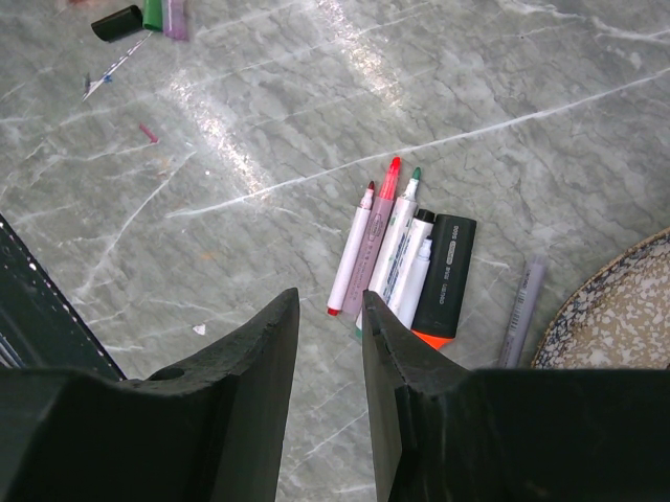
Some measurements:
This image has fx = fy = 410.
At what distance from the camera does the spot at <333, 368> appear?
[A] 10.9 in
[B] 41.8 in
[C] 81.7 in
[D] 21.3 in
[A]

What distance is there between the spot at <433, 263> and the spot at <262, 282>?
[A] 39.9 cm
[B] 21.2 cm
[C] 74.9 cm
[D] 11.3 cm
[D]

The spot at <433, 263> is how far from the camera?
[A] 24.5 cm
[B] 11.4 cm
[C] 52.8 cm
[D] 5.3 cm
[A]

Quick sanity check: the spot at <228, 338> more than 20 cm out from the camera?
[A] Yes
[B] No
[B]

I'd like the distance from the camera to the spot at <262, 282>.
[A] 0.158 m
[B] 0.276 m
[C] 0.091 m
[B]

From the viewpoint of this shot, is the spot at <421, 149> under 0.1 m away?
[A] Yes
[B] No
[B]

